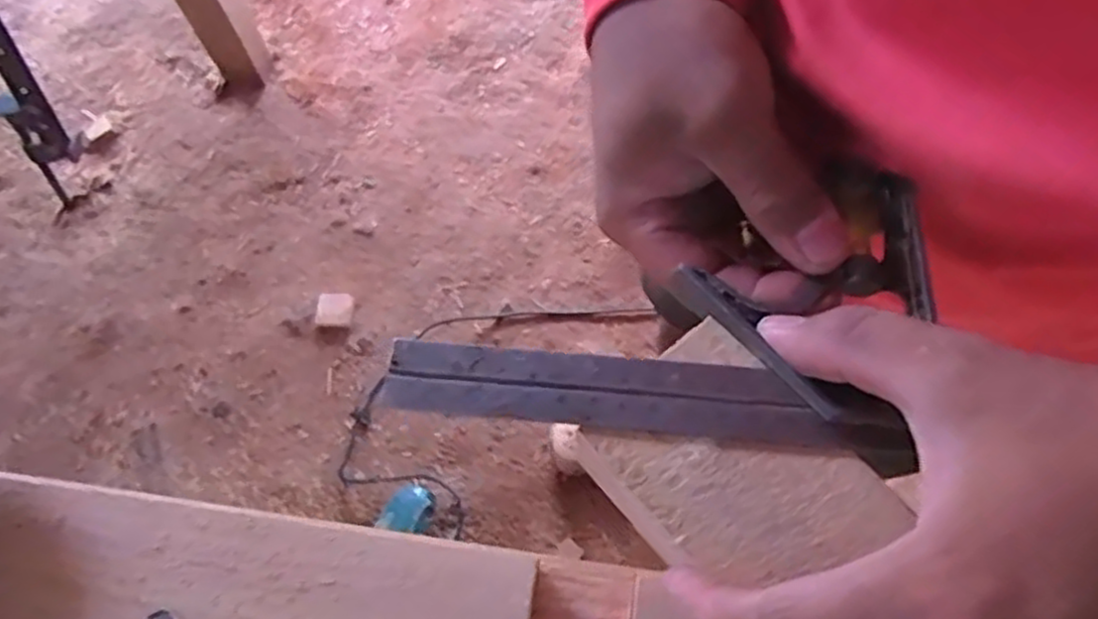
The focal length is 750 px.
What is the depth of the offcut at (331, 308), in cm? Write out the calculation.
Opposite edges: (315, 310), (354, 310)
True span ≈ 6.9 cm
Span in the image = 354 - 315 = 39 px
Depth = focal length * true span / span in the image = 750 * 6.9 / 39 = 132.7 cm
